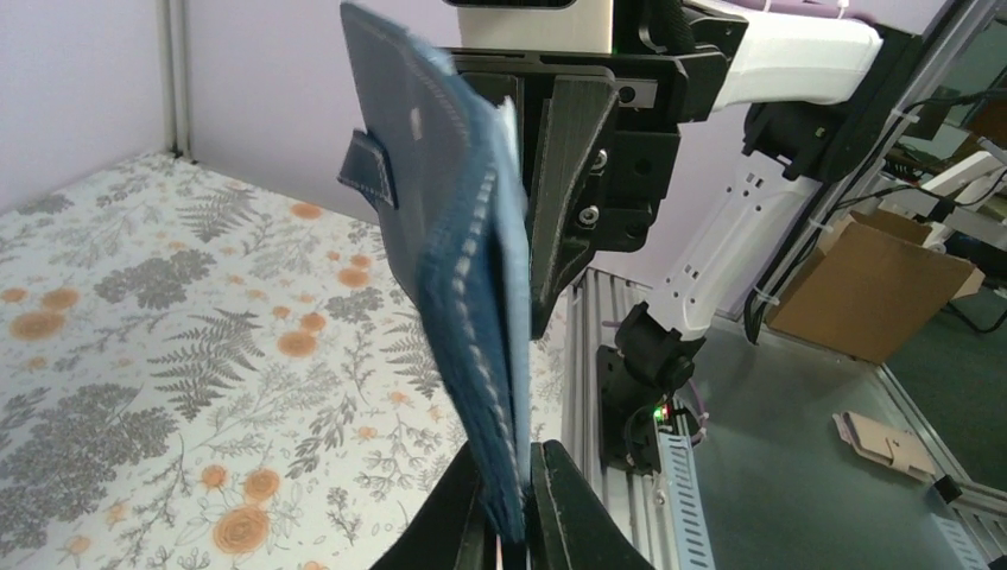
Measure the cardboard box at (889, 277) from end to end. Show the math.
Physical size ≈ 24.6 cm
Edge pixels: (840, 351), (924, 226)
Size in pixels = √((924 − 840)² + (351 − 226)²) = 151 px
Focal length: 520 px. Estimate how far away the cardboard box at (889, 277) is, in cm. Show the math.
Depth = focal length × physical size / size in pixels = 520 × 24.6 / 151 = 84.7 cm
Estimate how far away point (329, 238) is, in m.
0.76
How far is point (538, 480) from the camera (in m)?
0.07
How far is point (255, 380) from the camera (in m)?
0.52
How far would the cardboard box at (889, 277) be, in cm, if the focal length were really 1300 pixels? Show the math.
Depth = focal length × physical size / size in pixels = 1300 × 24.6 / 151 = 211.8 cm
